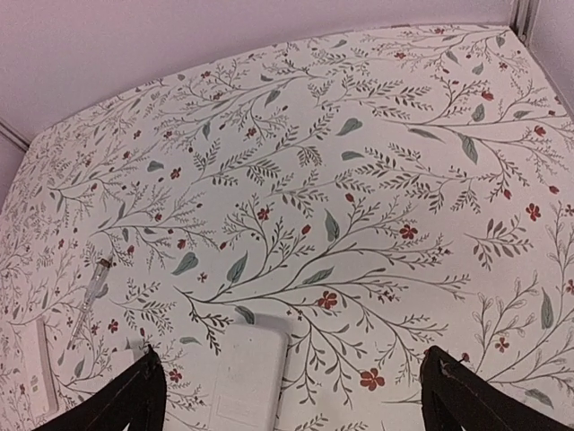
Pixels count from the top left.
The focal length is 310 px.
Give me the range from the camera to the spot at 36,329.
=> roughly 31.0 centimeters
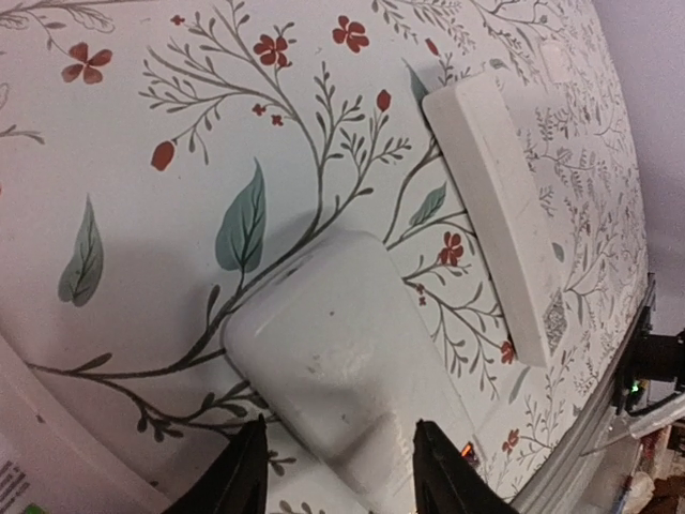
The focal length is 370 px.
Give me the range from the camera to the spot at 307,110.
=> roughly 11.2 centimeters
